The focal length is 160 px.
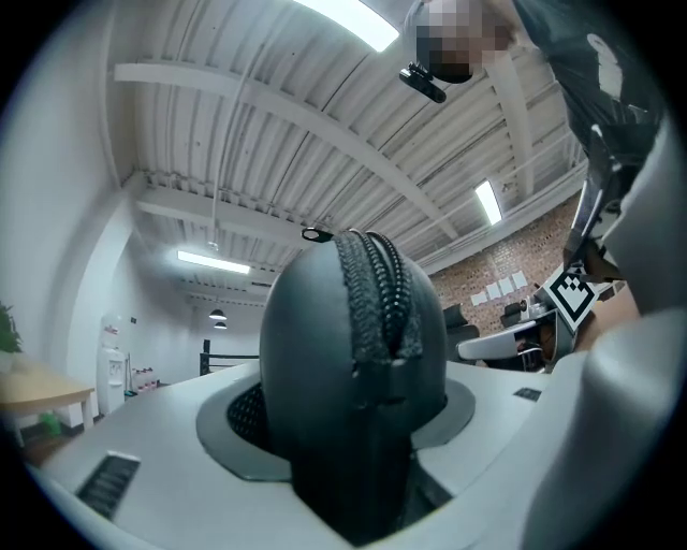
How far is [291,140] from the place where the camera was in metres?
1.415

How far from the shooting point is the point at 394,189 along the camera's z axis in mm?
2161

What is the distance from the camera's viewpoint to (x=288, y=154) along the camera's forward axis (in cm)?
155.2

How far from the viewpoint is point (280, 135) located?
4.409 feet

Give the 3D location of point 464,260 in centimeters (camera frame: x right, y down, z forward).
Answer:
(281.8, -28.3, 319.4)

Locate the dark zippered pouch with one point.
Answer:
(354, 366)

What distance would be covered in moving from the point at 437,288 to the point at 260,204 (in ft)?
13.395

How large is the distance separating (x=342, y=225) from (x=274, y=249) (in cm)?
151.5

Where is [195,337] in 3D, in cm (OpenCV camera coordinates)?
(-488.0, 219.0, 414.7)

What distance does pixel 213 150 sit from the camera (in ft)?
4.213

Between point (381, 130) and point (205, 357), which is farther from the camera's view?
point (205, 357)

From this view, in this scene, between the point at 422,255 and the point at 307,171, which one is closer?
the point at 307,171

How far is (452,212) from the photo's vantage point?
6.947ft

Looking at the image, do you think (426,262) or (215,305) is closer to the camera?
(426,262)

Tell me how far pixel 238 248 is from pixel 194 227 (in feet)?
3.127

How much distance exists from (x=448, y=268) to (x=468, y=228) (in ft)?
3.400

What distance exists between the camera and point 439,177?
196.3 centimetres

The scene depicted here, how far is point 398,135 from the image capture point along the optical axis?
1.461 m
